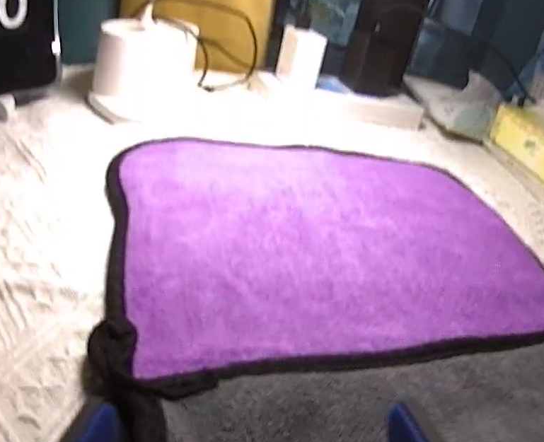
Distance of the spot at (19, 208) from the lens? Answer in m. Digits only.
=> 0.215
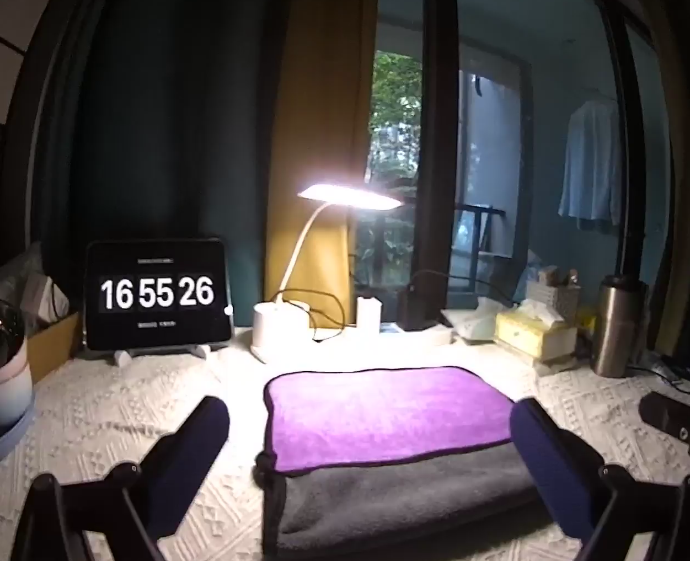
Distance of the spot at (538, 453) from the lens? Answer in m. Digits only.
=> 0.080
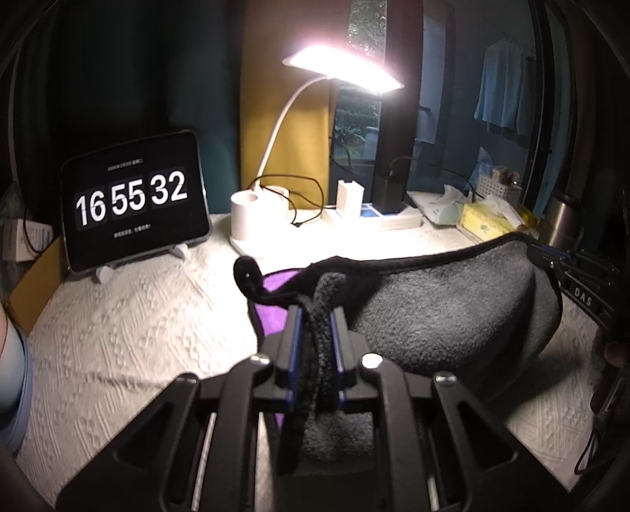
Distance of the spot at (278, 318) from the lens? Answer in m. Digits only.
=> 0.232
